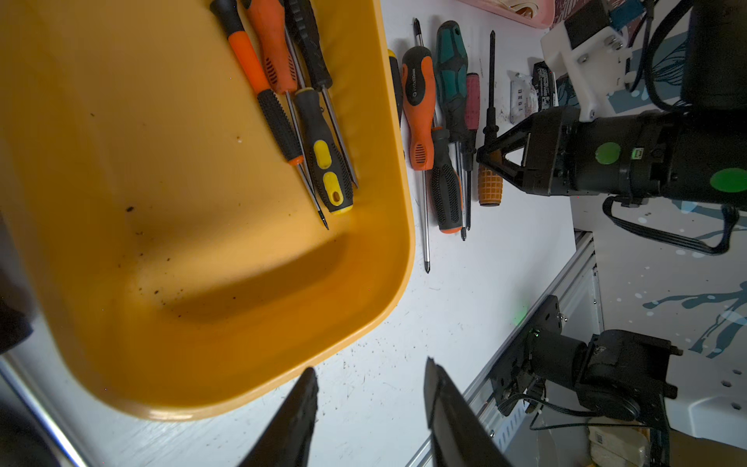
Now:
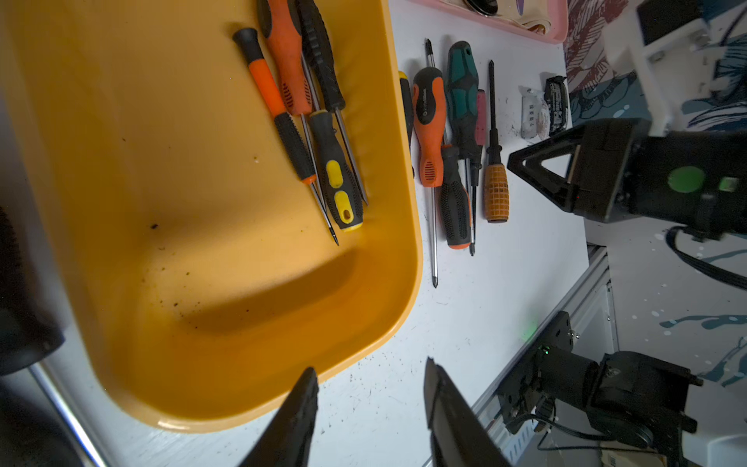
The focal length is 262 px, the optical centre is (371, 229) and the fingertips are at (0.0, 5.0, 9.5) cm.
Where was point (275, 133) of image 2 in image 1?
[258, 111]
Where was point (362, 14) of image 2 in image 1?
out of view
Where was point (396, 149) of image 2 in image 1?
[386, 126]
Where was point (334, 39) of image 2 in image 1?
[319, 14]
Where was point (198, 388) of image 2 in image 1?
[182, 376]
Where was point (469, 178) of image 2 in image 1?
[461, 161]
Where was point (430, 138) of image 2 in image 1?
[420, 120]
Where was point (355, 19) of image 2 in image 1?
out of view
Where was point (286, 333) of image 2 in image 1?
[275, 320]
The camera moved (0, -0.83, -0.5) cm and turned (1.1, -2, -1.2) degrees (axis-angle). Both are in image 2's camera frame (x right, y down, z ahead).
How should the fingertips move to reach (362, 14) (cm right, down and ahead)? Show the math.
In image 1: out of view, so can't triangulate
Depth by eye: about 16.0 cm
Right of the camera: about -0.6 cm
Down from the camera: about -12.3 cm
From the fingertips = (right, down, depth) - fingertips = (-0.6, -12.3, 16.0) - (0.0, 5.0, 9.5) = (-0.6, -17.3, 6.5) cm
Between the fingers? no
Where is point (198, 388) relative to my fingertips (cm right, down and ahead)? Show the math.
In image 1: (182, 376)
Lens distortion: small, but non-square pixels can throw off triangulation
Depth by eye: about 12.6 cm
Right of the camera: about -8.4 cm
Down from the camera: about 7.2 cm
From the fingertips = (right, down, depth) - fingertips = (-8.4, 7.2, 12.6) - (0.0, 5.0, 9.5) = (-8.4, 2.2, 3.1) cm
Between the fingers? no
